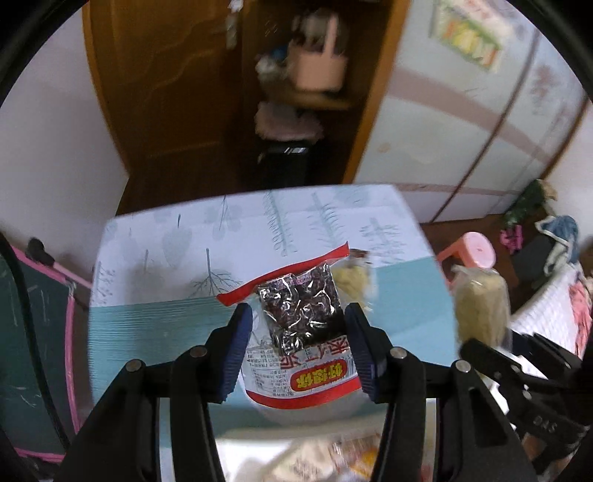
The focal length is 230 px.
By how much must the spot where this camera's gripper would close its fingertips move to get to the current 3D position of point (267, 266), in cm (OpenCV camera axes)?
(-4.3, -1.1, 21.8)

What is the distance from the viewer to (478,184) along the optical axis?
41.01 inches

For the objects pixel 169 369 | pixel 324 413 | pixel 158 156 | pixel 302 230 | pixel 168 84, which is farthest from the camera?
pixel 158 156

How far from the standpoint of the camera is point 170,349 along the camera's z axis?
0.874ft

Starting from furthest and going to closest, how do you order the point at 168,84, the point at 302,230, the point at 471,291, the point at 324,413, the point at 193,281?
the point at 168,84 > the point at 302,230 > the point at 193,281 > the point at 324,413 > the point at 471,291

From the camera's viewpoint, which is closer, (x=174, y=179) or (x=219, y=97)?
(x=219, y=97)

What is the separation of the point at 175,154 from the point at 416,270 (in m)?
1.435

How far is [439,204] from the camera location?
115.9cm

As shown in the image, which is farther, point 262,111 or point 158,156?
point 158,156

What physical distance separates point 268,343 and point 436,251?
1442mm

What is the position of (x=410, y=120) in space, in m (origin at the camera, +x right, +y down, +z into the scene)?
(0.416, -0.472, 0.648)

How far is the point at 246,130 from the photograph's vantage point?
3.836 feet

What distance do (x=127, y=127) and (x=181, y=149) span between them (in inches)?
15.78

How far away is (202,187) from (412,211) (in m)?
1.223

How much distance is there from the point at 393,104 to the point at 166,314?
0.831 meters

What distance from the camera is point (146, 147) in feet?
3.546

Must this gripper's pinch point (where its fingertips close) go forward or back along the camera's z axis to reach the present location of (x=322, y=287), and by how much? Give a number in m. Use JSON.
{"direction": "back", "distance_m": 0.021}

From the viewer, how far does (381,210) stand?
0.435 metres

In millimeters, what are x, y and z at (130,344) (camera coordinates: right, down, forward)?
(-249, 141, 258)

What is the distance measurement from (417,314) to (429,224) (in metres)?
1.268

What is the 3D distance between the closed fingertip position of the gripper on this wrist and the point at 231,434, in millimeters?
231

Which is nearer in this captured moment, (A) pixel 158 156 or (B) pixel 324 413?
(B) pixel 324 413

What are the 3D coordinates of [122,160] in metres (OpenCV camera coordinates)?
(-1.108, -0.584, 1.070)

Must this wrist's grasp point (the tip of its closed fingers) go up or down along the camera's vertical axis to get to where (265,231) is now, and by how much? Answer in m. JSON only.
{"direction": "up", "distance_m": 0.068}

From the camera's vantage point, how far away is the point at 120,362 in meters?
0.239

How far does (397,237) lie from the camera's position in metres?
0.403

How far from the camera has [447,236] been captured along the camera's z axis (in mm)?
1303
